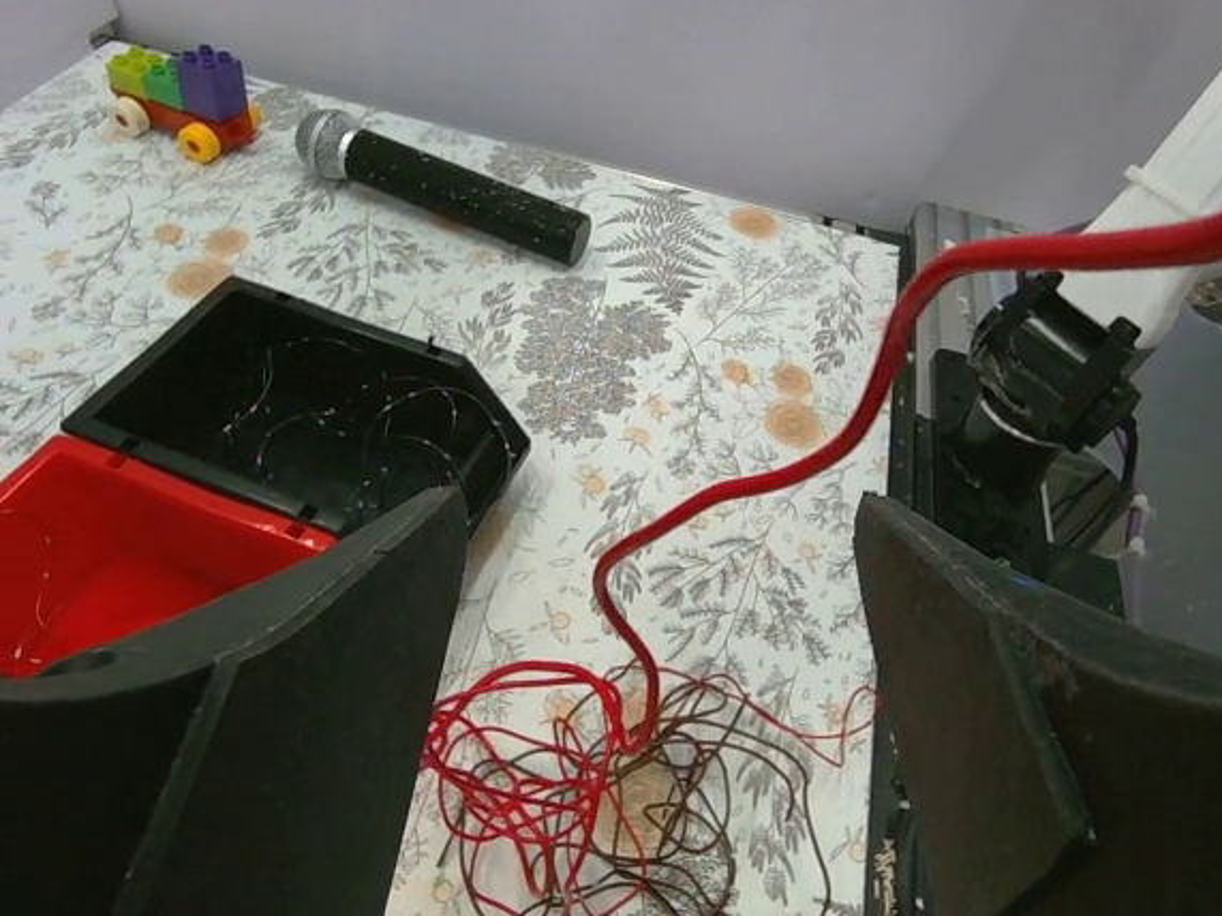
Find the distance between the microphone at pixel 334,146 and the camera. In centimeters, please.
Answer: The depth is 61.0 centimeters.
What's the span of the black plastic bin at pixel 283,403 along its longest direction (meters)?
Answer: About 0.187 meters.
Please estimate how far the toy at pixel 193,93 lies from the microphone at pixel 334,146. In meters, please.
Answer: It's about 0.113 meters.
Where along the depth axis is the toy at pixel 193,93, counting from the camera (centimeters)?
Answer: About 61.0 centimeters from the camera.
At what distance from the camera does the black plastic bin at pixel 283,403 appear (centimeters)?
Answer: I'd estimate 48.3 centimeters.
